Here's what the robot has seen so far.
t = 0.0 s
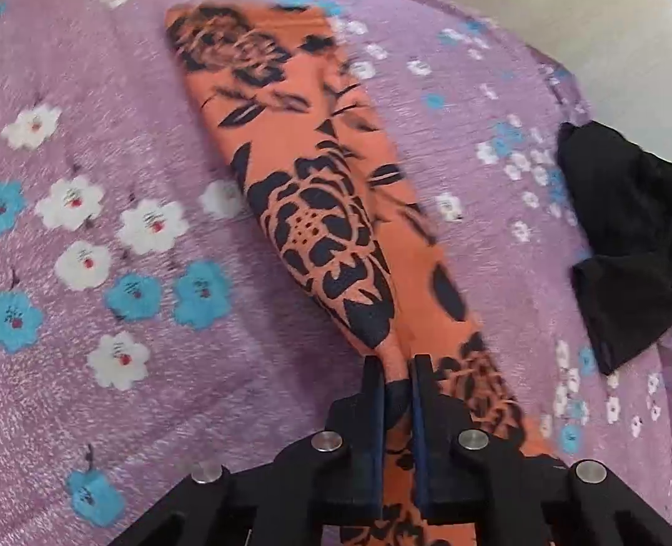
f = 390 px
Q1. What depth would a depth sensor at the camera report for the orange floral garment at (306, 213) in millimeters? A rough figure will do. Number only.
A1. 149

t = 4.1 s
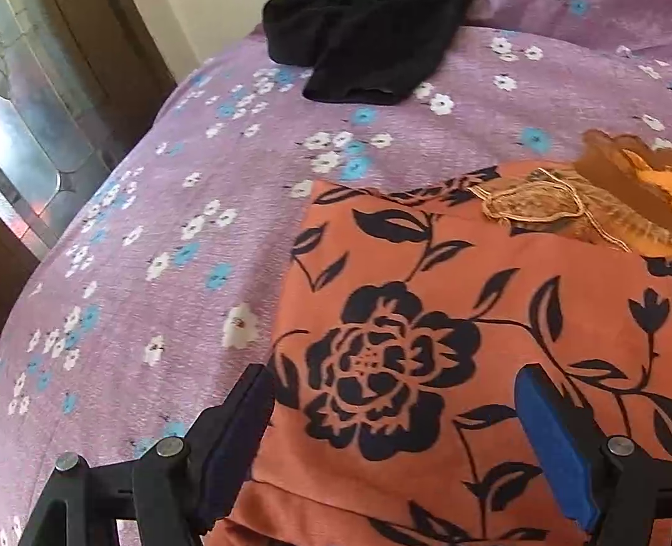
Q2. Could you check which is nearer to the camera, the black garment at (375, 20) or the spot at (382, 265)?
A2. spot at (382, 265)

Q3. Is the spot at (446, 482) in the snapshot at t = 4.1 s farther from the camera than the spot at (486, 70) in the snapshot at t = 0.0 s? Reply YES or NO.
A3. NO.

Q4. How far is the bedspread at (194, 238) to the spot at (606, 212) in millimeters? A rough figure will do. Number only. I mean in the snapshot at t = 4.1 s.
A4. 292

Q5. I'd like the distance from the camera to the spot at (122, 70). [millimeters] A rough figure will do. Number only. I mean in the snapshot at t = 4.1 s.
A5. 778

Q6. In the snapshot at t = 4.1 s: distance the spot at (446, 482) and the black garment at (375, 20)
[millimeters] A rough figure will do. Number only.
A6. 403

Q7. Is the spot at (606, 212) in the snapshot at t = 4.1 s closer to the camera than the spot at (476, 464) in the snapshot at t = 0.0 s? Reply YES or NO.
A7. NO.

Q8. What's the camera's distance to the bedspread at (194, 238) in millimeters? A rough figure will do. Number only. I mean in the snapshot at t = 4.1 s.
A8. 300

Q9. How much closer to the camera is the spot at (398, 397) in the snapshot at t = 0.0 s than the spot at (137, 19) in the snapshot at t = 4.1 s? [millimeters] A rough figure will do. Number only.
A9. 640

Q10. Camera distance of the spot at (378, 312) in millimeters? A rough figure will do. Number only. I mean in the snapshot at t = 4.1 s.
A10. 165

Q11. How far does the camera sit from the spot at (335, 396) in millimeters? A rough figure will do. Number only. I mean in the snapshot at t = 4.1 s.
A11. 151

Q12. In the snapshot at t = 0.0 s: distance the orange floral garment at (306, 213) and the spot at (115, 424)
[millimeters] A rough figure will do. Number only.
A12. 108

